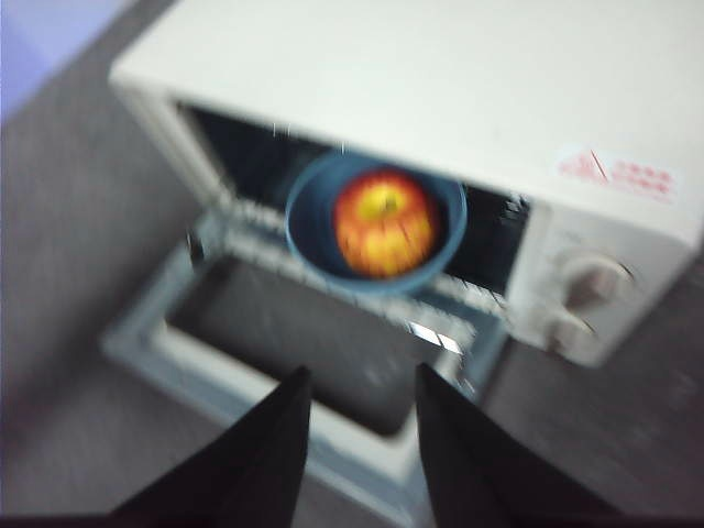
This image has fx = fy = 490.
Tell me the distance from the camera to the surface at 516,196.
9.3 inches.
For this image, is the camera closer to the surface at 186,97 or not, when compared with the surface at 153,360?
Yes.
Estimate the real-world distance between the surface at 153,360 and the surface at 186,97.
9.8 inches.
